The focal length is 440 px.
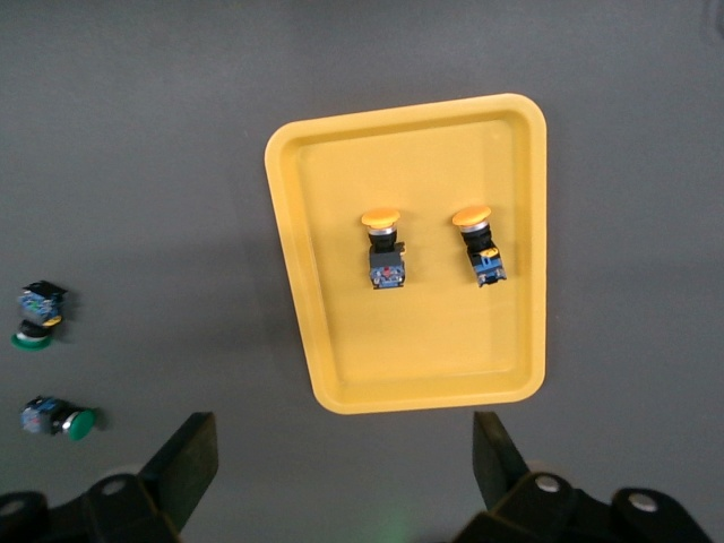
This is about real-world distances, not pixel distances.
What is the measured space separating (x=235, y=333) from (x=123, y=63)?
0.308 meters

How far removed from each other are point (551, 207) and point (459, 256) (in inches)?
4.15

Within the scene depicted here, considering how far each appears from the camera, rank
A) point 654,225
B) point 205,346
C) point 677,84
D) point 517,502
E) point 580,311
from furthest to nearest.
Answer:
point 205,346 > point 580,311 > point 654,225 > point 677,84 > point 517,502

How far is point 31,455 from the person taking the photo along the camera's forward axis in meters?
0.623

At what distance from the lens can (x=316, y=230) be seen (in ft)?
1.550

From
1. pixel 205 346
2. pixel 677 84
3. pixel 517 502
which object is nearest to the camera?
pixel 517 502

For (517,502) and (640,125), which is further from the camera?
(640,125)

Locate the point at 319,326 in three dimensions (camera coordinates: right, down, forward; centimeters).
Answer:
(-5.2, 6.1, 50.0)

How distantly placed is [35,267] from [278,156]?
34.0 centimetres

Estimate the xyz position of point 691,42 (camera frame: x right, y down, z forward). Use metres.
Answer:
(0.294, -0.208, 0.391)

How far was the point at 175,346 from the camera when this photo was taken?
1.777 feet

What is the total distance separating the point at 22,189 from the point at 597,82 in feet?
2.003

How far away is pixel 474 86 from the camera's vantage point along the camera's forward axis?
0.415m

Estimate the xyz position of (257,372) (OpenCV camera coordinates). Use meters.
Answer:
(-0.135, 0.125, 0.547)

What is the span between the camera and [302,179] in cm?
45.3

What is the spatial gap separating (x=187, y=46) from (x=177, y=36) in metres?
0.013

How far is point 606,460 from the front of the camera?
1.840 ft

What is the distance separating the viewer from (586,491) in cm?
58.0

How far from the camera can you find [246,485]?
0.618m

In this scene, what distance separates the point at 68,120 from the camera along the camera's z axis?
1.483ft

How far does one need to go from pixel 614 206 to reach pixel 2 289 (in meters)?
0.708

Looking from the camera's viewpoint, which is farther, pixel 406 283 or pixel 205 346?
pixel 205 346

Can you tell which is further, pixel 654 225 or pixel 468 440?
pixel 468 440
